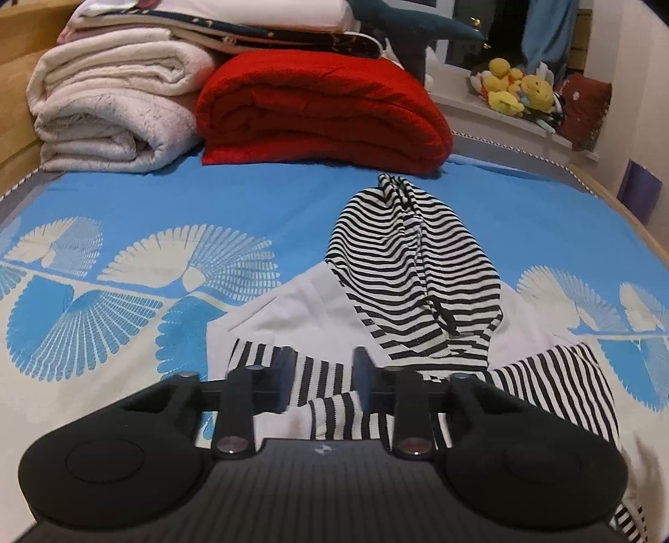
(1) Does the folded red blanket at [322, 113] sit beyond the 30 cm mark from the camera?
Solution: yes
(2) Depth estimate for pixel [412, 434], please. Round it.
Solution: 6 cm
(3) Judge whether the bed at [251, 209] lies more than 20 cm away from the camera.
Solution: yes
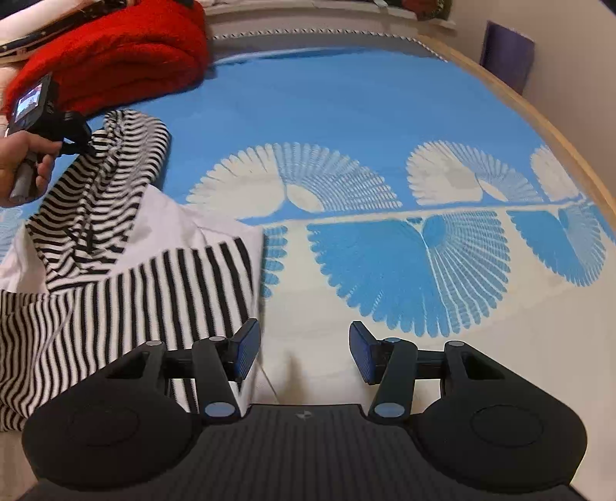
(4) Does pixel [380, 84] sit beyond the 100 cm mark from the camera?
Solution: no
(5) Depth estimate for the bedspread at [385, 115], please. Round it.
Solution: 49 cm
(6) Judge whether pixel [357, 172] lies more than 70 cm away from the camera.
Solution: no
